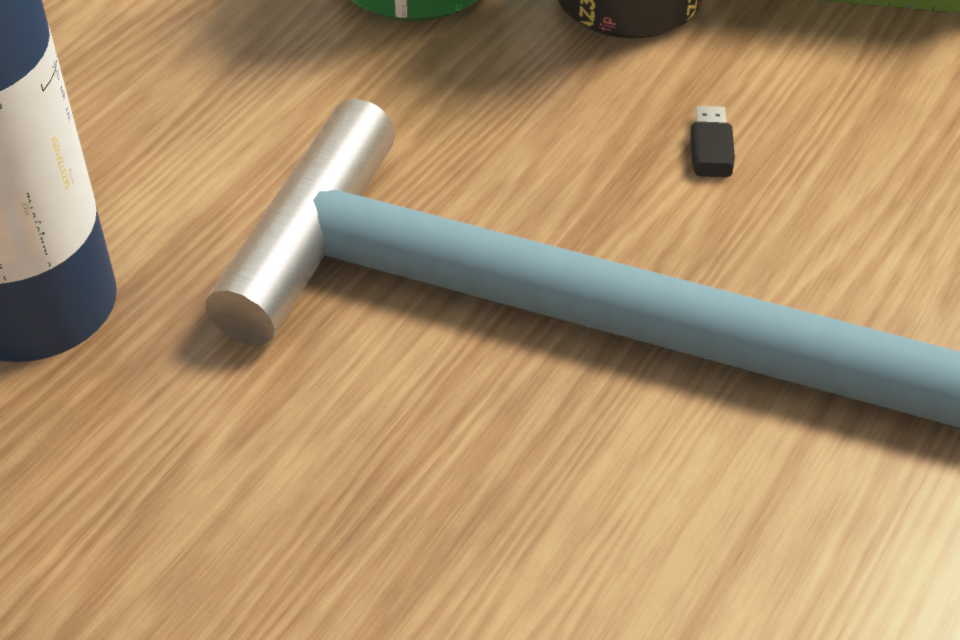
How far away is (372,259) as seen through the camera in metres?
0.54

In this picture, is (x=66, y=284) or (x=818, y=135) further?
(x=818, y=135)

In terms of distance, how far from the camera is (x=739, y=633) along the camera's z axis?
1.472 ft

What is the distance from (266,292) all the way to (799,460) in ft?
0.62

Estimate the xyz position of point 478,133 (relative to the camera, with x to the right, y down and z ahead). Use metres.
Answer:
(-0.001, -0.076, 0.604)

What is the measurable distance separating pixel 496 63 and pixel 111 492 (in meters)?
0.26

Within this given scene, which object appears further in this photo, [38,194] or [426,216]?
[426,216]

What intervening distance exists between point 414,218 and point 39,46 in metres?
0.15

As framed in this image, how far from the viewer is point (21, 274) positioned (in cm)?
49.1

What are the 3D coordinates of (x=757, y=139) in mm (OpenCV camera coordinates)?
(113, -73, 601)

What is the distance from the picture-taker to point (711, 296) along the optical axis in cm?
50.8

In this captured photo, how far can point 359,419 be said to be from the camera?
0.50 m

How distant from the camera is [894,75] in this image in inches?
24.77

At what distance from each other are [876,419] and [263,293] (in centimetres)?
21.5

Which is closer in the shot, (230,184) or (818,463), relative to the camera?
(818,463)

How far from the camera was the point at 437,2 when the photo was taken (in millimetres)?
642

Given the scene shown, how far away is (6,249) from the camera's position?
481mm
